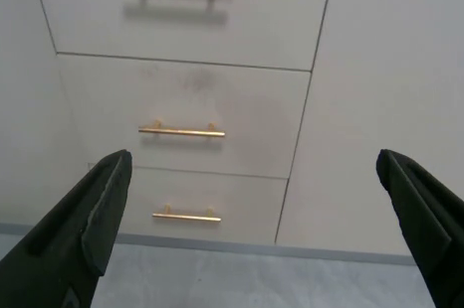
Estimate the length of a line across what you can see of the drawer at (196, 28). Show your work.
Physical size ~ 39.3 cm
Opposite edges: (51, 28), (319, 28)
Size in pixels = 319 - 51 = 268 px
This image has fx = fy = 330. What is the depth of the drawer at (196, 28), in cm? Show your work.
Depth = focal length * physical size / size in pixels = 330 * 39.3 / 268 = 48.4 cm
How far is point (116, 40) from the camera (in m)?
0.49
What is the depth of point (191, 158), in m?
0.63
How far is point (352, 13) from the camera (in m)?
0.45
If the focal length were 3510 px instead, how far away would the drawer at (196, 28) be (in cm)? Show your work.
Depth = focal length * physical size / size in pixels = 3510 * 39.3 / 268 = 514.7 cm
